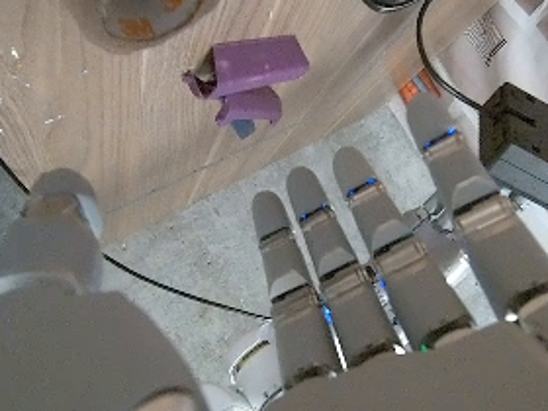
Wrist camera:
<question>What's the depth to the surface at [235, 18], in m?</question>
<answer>~0.335 m.</answer>
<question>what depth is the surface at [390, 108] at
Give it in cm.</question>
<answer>~108.5 cm.</answer>
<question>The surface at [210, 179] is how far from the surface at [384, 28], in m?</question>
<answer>~0.380 m.</answer>
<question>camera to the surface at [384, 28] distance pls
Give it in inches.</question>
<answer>~21.2 in.</answer>
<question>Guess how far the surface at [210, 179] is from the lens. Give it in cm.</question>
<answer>~78.3 cm.</answer>
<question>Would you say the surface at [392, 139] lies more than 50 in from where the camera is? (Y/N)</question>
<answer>N.</answer>
